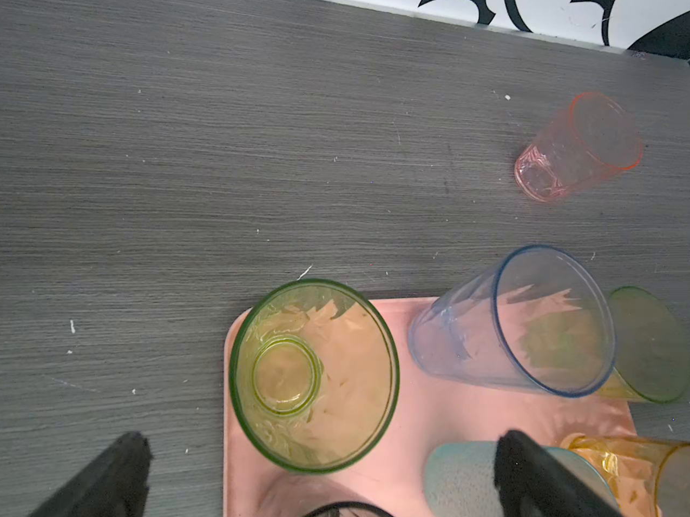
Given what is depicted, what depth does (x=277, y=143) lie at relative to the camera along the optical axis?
367 millimetres

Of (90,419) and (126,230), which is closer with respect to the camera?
(90,419)

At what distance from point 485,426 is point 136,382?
0.300m

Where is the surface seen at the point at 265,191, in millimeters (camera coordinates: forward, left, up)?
(347, 78, 62)

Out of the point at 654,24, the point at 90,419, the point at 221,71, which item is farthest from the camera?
the point at 654,24

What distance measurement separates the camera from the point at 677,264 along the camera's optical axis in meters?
0.482

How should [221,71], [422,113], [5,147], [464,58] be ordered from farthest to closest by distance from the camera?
1. [464,58]
2. [422,113]
3. [221,71]
4. [5,147]

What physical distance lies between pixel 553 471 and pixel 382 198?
1.047 feet

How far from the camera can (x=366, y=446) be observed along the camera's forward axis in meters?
0.171

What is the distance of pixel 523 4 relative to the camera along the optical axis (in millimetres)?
529

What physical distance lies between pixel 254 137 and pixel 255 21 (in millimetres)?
146

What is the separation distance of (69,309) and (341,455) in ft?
0.788

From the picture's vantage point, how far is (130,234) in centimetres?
29.9

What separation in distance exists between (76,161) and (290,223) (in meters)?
0.196

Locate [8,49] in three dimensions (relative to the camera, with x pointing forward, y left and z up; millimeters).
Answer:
(312, 317, 184)

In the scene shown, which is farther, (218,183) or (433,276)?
(433,276)

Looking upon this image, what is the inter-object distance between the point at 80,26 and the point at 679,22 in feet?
2.749

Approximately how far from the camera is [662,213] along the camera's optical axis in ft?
1.645

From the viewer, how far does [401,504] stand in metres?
0.302

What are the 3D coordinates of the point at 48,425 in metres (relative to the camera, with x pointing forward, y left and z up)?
(0.248, 0.212, -0.111)

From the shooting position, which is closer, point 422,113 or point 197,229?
point 197,229

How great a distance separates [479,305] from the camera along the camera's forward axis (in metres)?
0.226

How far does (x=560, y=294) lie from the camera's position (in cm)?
25.8
